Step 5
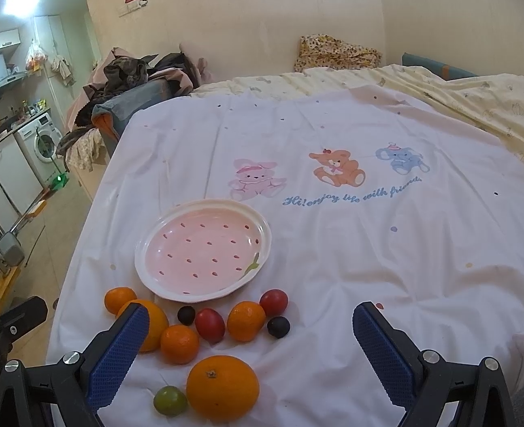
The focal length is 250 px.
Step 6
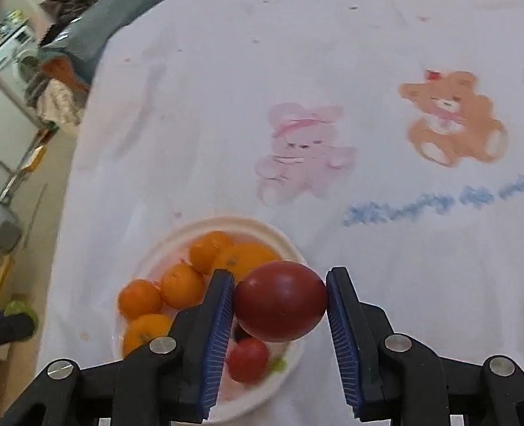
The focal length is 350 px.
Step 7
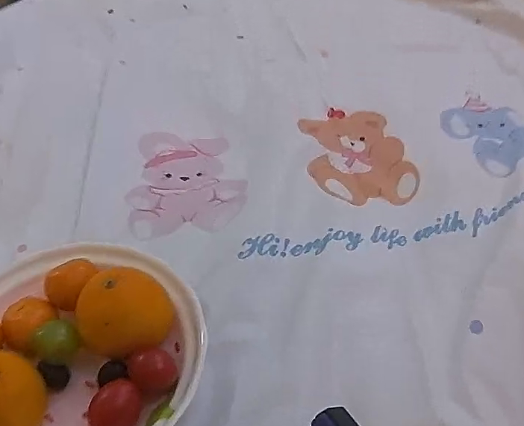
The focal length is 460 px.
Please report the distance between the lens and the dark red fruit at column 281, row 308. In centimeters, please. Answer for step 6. 11.2 cm
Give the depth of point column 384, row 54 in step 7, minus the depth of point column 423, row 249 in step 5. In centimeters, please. 27.4 cm
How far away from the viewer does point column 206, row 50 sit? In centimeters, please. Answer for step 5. 137.3 cm
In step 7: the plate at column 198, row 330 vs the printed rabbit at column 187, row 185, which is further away the printed rabbit
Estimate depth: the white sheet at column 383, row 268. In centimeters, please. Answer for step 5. 28.8 cm
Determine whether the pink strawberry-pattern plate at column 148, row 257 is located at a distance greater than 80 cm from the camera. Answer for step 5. nope
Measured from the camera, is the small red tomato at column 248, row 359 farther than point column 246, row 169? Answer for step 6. nope
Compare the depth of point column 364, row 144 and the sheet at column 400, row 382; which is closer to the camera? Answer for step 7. the sheet at column 400, row 382
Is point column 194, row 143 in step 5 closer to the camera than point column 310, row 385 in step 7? nope
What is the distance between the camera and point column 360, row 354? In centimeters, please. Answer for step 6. 7.8 cm
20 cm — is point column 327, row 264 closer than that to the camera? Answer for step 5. nope
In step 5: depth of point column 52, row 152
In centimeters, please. 200.8 cm
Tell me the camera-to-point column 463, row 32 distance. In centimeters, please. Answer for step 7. 62.9 cm
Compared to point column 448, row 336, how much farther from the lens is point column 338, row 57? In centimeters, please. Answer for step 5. 125.4 cm
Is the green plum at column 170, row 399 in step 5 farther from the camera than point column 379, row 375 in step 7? nope
